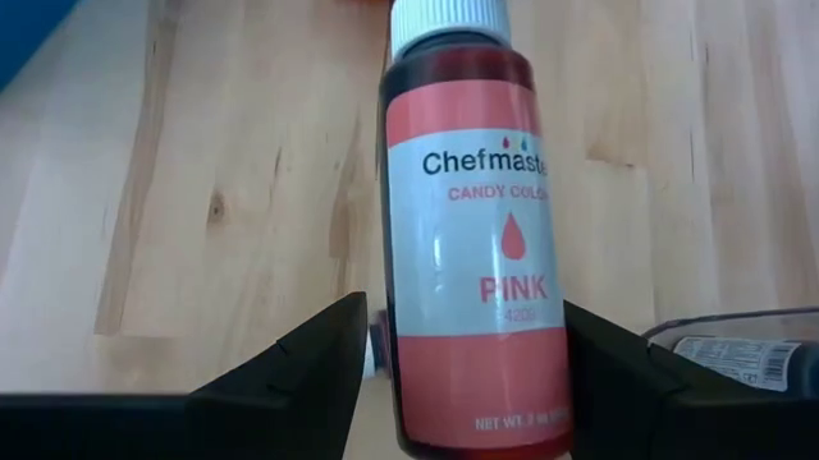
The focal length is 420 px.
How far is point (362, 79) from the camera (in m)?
0.248
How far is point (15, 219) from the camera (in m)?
0.189
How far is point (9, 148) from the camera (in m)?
0.197
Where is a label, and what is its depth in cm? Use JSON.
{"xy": [485, 243], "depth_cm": 7.1}
